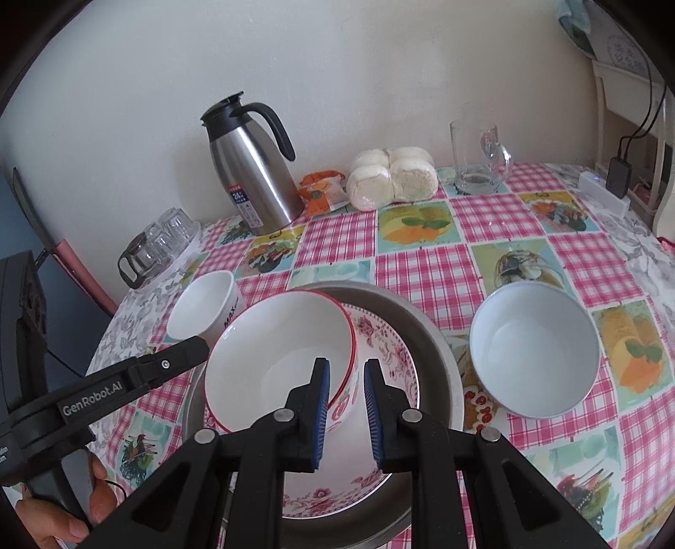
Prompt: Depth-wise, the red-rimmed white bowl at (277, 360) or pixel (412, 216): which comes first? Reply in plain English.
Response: I'd say the red-rimmed white bowl at (277, 360).

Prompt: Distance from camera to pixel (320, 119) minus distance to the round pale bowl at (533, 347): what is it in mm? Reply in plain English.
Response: It's 273 millimeters deeper.

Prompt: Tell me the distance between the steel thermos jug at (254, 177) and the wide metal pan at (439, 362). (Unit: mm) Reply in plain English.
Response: Around 413 millimeters.

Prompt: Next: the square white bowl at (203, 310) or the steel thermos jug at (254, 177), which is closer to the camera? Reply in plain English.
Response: Closer: the square white bowl

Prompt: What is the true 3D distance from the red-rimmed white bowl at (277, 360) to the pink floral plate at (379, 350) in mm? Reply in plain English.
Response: approx 88 millimeters

